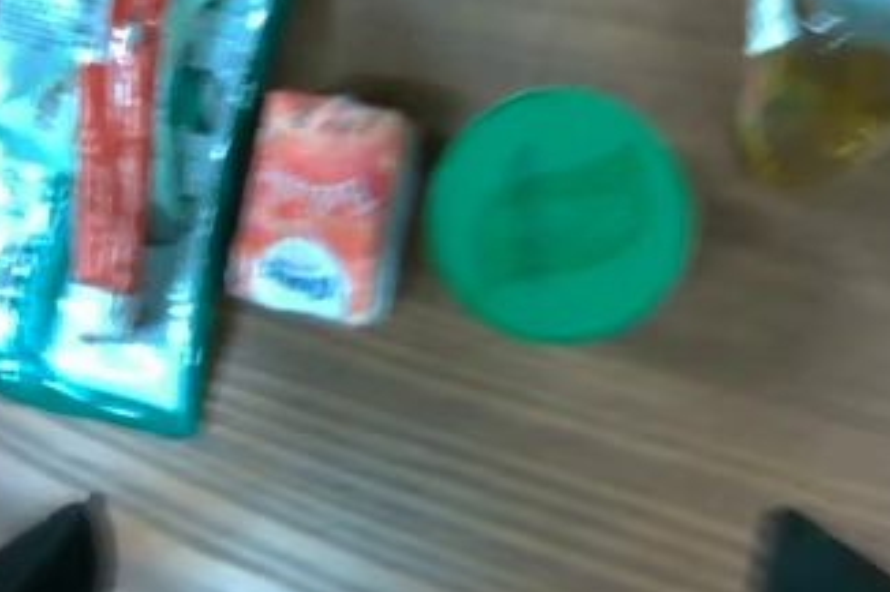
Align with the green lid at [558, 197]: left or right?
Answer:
right
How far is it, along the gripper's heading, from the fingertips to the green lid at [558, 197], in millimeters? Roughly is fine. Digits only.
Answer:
135
